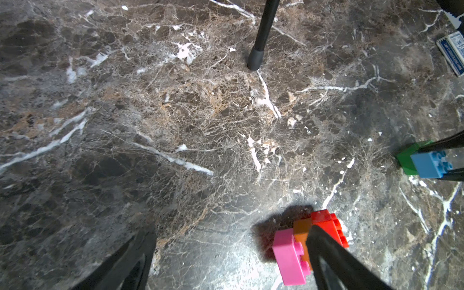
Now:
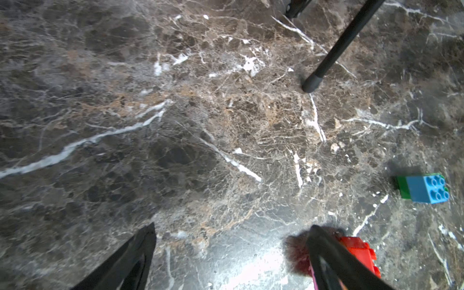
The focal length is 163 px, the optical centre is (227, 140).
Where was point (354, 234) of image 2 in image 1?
[323, 207]
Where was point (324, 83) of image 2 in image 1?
[271, 57]
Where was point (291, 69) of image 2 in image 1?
[232, 49]
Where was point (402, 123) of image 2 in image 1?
[360, 83]
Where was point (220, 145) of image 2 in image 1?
[160, 146]
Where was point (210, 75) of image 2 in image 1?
[138, 71]
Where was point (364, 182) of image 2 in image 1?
[327, 151]
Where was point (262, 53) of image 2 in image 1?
[198, 37]
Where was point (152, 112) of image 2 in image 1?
[71, 125]
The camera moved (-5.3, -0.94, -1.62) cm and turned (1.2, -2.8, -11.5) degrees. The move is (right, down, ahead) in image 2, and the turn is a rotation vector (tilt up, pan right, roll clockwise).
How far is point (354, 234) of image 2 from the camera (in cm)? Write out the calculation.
In image 1: (323, 207)
Lens distortion: small, but non-square pixels can throw off triangulation
Depth: about 21.0 cm
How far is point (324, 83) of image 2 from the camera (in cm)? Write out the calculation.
In image 1: (271, 57)
Lens distortion: small, but non-square pixels can throw off triangulation
Depth: about 25.2 cm
